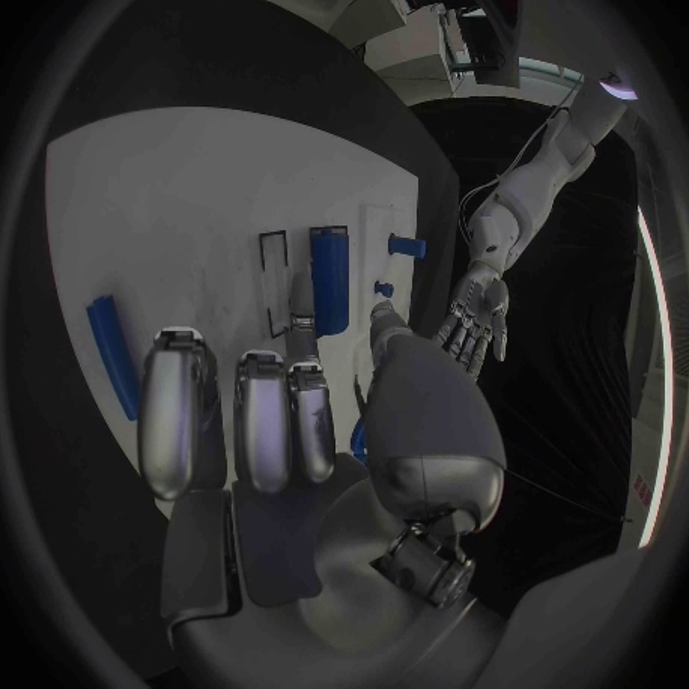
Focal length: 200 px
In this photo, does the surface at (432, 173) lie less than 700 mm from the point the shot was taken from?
Yes.
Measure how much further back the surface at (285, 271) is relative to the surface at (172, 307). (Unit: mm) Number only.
43
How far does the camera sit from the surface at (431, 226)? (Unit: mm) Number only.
356
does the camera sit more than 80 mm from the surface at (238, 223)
Yes.
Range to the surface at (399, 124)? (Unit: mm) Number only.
211
